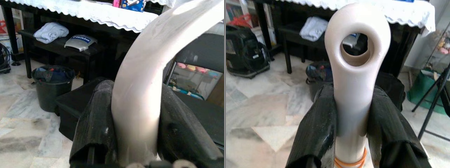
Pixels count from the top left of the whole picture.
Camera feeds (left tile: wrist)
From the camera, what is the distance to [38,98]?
0.957 meters

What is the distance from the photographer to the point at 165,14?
7.1cm

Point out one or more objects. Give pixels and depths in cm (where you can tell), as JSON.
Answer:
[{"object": "dark wooden bench", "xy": [71, 49], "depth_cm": 93.7}, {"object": "lace-edged white tablecloth", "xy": [88, 14]}]

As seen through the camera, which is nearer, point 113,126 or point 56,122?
point 113,126

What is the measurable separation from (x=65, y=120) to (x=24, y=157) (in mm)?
262

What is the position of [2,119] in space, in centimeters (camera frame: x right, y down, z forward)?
(-68.6, 23.8, 87.5)

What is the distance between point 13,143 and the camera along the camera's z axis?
2.535 feet

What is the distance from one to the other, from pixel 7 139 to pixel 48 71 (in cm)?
44.5

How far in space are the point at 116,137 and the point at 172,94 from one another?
34 mm

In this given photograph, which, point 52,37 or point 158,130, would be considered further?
point 52,37

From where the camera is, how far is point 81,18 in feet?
3.057

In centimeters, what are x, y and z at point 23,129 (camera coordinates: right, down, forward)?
(-53.5, 28.6, 84.8)

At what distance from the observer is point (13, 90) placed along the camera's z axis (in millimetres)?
1109

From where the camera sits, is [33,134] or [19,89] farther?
[19,89]

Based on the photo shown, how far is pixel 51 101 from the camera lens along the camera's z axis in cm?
93.1

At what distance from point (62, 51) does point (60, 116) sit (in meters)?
0.449

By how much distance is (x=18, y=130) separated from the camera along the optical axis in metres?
0.835

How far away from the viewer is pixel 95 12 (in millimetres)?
875
